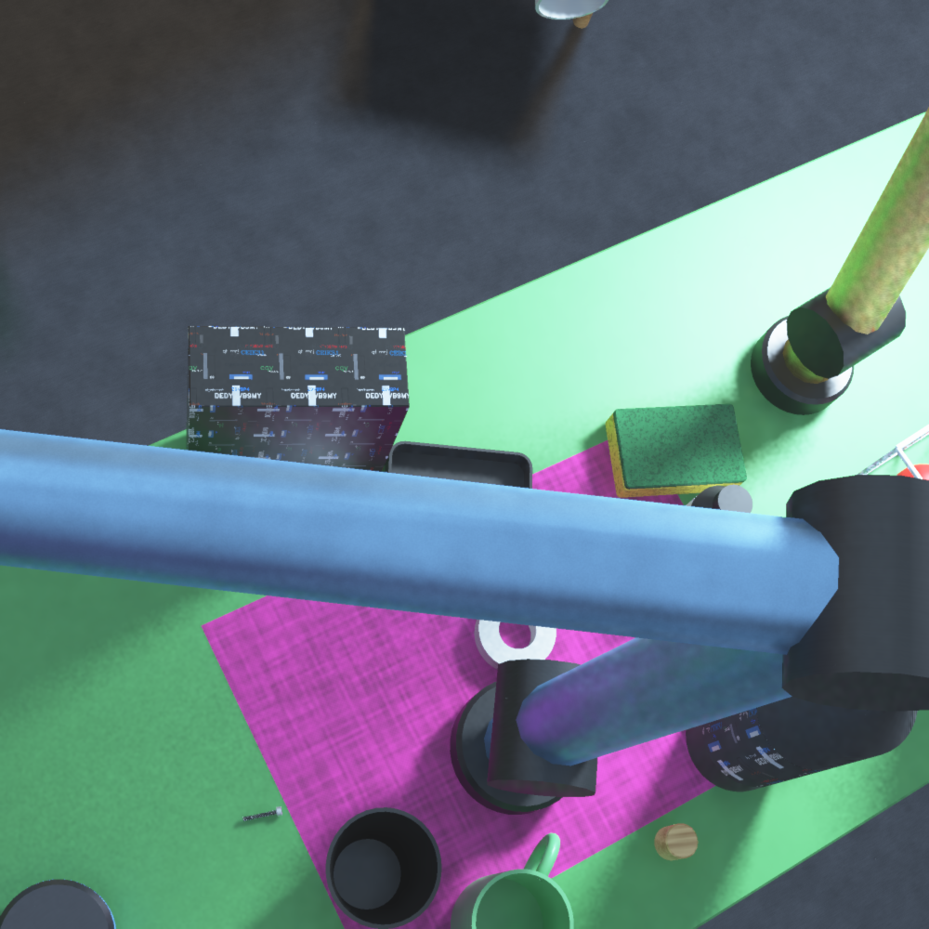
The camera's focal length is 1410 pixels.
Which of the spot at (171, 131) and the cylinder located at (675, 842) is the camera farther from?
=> The spot at (171, 131).
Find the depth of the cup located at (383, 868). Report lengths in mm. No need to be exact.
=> Approximately 1098 mm.
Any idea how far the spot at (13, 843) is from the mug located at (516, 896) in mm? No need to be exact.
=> Approximately 388 mm.
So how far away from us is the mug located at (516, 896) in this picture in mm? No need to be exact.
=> Approximately 1110 mm.
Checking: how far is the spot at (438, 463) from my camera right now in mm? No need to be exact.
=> Approximately 1216 mm.
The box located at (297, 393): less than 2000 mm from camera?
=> Yes.
